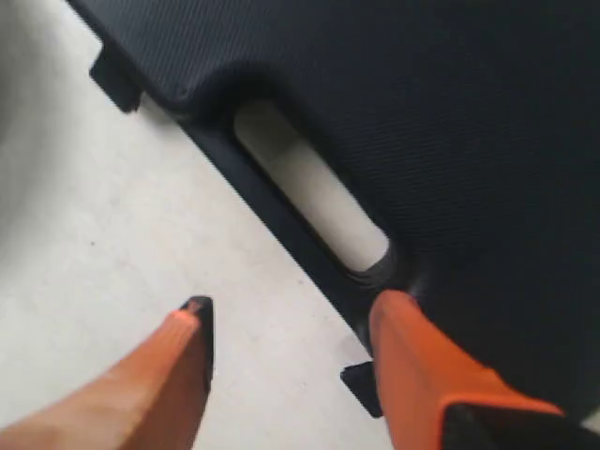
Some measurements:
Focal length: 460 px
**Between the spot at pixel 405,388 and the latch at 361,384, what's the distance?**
Approximately 11.9 cm.

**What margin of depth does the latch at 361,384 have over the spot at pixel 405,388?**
The gap is 11.1 cm.

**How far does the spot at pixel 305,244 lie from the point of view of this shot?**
Its depth is about 18.5 cm.

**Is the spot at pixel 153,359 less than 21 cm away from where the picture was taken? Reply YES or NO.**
YES

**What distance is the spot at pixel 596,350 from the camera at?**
Approximately 18.6 cm.

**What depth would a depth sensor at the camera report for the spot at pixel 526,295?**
Roughly 18.0 cm.

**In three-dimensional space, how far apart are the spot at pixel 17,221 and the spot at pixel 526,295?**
I get 23.3 cm.

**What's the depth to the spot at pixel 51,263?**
Maybe 23.1 cm.

